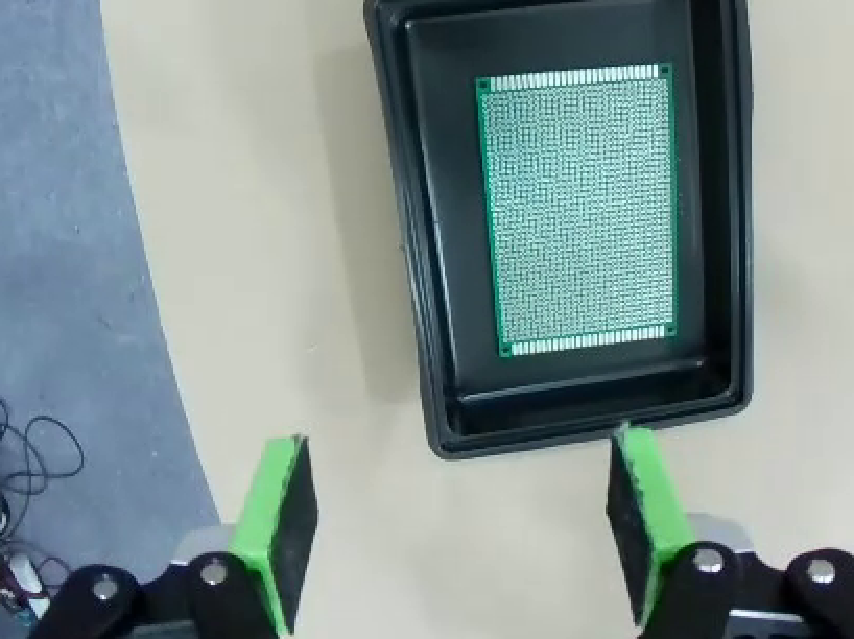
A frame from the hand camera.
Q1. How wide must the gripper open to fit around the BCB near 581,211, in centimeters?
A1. about 8.0 centimeters

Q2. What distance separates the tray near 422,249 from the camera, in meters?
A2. about 0.283 meters

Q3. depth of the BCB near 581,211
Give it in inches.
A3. about 12.0 inches

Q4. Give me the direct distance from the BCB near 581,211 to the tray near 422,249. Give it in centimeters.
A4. about 6.8 centimeters

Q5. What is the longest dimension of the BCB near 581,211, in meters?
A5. about 0.119 meters

